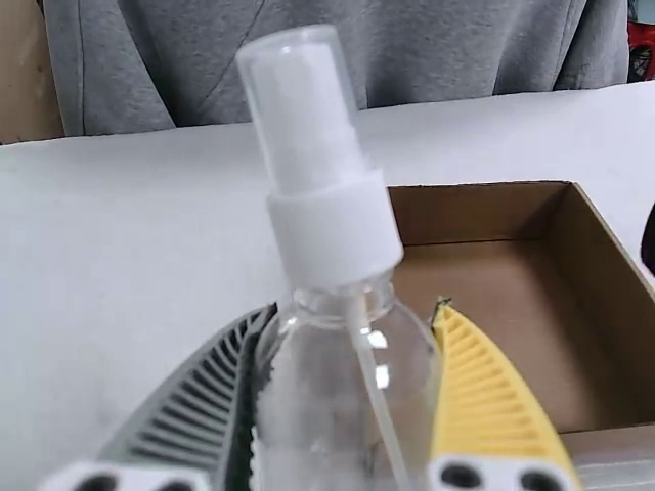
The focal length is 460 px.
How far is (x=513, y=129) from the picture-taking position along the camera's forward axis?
0.45 metres

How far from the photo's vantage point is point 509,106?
1.561ft

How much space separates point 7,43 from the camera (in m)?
0.74

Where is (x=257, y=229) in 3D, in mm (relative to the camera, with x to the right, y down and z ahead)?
(-54, -13, 353)

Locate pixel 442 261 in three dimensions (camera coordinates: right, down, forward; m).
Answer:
(0.081, 0.010, 0.326)

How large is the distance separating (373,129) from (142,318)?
27.4 cm

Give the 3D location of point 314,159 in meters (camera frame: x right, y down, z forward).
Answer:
(-0.003, -0.017, 0.087)

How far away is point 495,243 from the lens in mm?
337

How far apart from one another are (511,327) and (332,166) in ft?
0.78

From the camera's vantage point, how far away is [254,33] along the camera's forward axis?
1.215ft

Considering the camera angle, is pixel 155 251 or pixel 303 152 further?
pixel 155 251

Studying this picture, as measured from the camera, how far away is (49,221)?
36.1 centimetres

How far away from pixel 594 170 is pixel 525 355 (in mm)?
216

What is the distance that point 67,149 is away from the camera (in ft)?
1.40

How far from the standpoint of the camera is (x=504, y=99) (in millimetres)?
485

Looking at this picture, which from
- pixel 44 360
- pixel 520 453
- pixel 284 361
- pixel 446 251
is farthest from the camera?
pixel 446 251

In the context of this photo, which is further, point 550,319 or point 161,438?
point 550,319

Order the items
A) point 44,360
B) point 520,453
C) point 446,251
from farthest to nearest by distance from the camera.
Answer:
1. point 446,251
2. point 44,360
3. point 520,453

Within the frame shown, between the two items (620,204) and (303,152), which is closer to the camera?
(303,152)

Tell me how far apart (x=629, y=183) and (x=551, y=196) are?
13.1 cm

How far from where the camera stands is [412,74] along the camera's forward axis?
1.444 ft

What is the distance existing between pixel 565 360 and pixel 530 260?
0.08 meters

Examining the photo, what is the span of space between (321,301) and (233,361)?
27 millimetres
